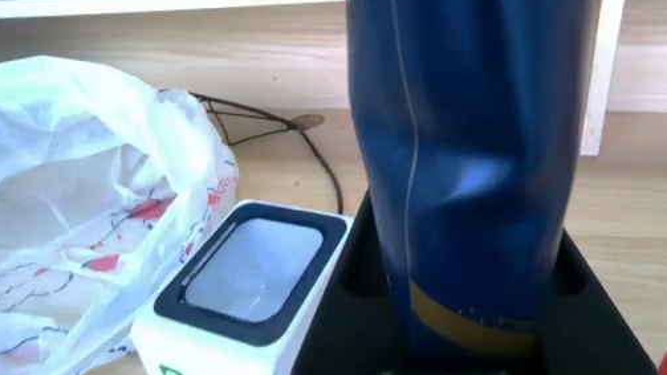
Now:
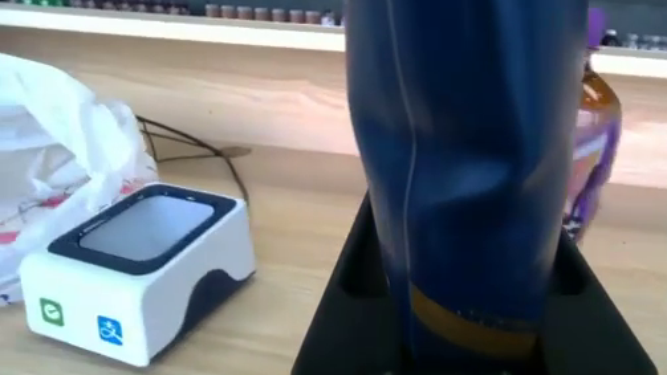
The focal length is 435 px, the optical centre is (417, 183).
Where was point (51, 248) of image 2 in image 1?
[158, 308]
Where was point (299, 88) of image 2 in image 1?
hidden
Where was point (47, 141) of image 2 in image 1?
[119, 141]
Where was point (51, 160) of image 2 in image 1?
[128, 160]
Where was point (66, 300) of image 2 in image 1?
[188, 369]
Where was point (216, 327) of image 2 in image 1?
hidden
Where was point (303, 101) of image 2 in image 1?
hidden
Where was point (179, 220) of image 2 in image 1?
[287, 255]
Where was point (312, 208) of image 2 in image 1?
hidden
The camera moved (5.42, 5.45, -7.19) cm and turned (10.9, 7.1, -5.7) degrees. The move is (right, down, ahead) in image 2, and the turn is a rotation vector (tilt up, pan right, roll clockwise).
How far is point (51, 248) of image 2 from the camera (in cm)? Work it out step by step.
In image 1: (158, 308)
Lens distortion: small
Corrected for the turn = (158, 308) rotated by (-10.9, -7.1, 5.7) degrees = (36, 386)
Disparity in y = 386 - 248 = 138 px
Pixels from centre = 386 - 183 = 203 px
Depth = (focal length · move down - pixels from centre · move ahead) / disparity = (435 · 5.45 - 203 · (-7.19)) / 138 = (2370.75 - (-1459.57)) / 138 = 3830.32 / 138 = 27.8 cm
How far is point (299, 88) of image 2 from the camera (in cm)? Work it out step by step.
In image 1: hidden, so can't triangulate
Estimated depth ≈ 60.4 cm
